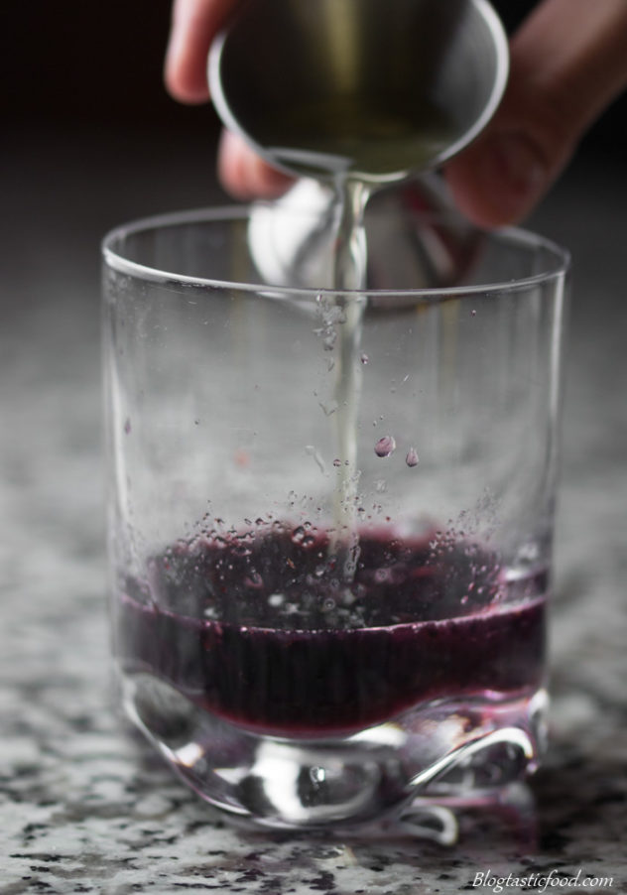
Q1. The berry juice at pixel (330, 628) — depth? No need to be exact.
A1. 34 centimeters

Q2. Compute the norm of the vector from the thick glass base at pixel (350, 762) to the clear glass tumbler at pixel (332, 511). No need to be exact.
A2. 4 centimeters

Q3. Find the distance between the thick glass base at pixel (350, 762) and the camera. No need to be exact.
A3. 34 centimeters

